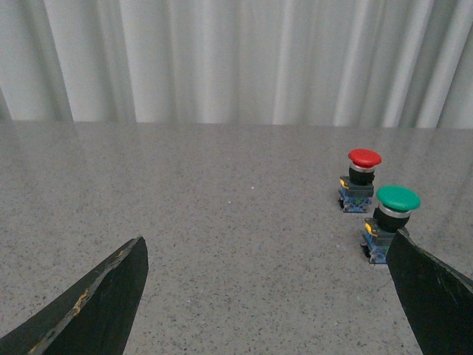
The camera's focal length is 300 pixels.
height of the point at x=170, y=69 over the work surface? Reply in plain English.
Relative to the work surface, the height of the point at x=170, y=69 is 110 millimeters.

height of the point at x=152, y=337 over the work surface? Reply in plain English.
The point at x=152, y=337 is 0 millimeters above the work surface.

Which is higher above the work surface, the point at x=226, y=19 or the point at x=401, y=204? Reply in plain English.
Of the point at x=226, y=19 and the point at x=401, y=204, the point at x=226, y=19 is higher.

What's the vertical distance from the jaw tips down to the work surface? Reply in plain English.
The tool tip's height over the work surface is 151 millimeters.

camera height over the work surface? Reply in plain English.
The camera is 220 millimeters above the work surface.

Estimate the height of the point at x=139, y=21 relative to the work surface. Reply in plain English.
Measured up from the work surface, the point at x=139, y=21 is at 202 millimeters.

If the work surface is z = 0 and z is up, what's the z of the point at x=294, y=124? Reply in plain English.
The point at x=294, y=124 is 0 millimeters above the work surface.

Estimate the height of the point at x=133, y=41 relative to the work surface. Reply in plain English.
Measured up from the work surface, the point at x=133, y=41 is at 166 millimeters.

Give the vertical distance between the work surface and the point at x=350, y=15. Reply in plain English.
The point at x=350, y=15 is 219 millimeters above the work surface.

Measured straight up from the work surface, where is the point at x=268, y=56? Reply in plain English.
The point at x=268, y=56 is 141 millimeters above the work surface.

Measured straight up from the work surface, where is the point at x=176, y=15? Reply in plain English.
The point at x=176, y=15 is 212 millimeters above the work surface.

